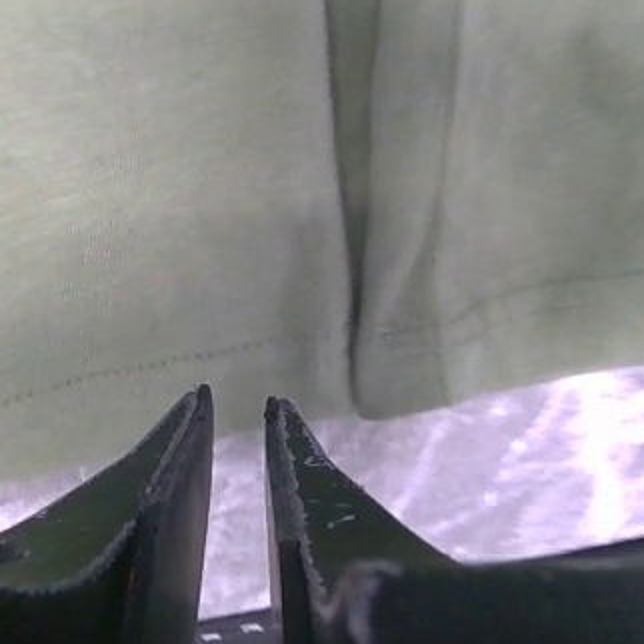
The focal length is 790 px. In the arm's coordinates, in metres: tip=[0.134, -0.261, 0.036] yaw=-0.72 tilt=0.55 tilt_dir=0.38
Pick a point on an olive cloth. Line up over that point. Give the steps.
Olive cloth: at (377, 125)
Going straight down, the gripper lands at: (215, 362)
Error right in the picture ≈ 0.035 m
Error up in the picture ≈ 0.049 m
Picture right, in the arm's axes = (cos(yaw), sin(yaw)) = (cos(-0.72), sin(-0.72)) = (0.752, -0.659)
Picture up, in the arm's axes = (-sin(yaw), cos(yaw)) = (0.659, 0.752)
Move = error right × picture right + error up × picture up = 0.035 × (0.752, -0.659) + 0.049 × (0.659, 0.752) = (0.059, 0.014) m
Goal = tip + move = (0.134, -0.261) + (0.059, 0.014) = (0.193, -0.247) m
Distance to move = √(0.059² + 0.014²) = 0.061 m
Lined up to begin with (within 0.02 m)? 0.061 ≥ 0.02, so no
